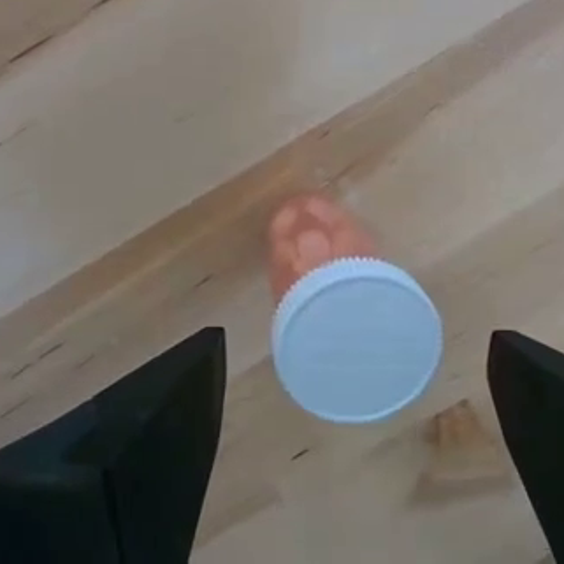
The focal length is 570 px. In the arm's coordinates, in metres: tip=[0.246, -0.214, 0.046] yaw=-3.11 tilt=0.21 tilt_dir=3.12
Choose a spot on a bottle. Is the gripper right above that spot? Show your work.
Bottle: pixel (357, 320)
Where the gripper would land: (361, 352)
Error right in the picture ≈ -0.006 m
Error up in the picture ≈ 0.015 m
Picture right, in the arm's axes = (cos(yaw), sin(yaw)) = (cos(-3.11), sin(-3.11)) = (-1.000, -0.032)
Picture up, in the arm's axes = (-sin(yaw), cos(yaw)) = (0.032, -1.000)
Move = error right * picture right + error up * picture up = -0.006 * (-1.000, -0.032) + 0.015 * (0.032, -1.000) = (0.006, -0.015) m
Target = tip + move = (0.246, -0.214) + (0.006, -0.015) = (0.252, -0.229) m
Length of the move = sqrt(0.006^2 + (-0.015)^2) = 0.016 m
Lined up (within 0.02 m)? 0.016 < 0.02, so yes
